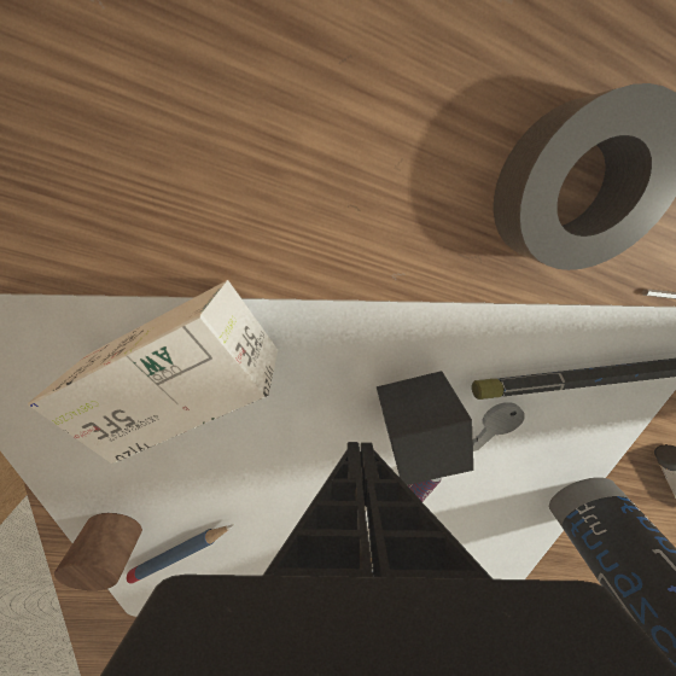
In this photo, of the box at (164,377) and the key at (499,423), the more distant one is the key.
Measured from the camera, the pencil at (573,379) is 16.0 centimeters away.
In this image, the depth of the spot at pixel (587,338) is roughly 15.8 centimeters.
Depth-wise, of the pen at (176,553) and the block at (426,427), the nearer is the block.
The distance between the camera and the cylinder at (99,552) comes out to 18.9 centimeters.
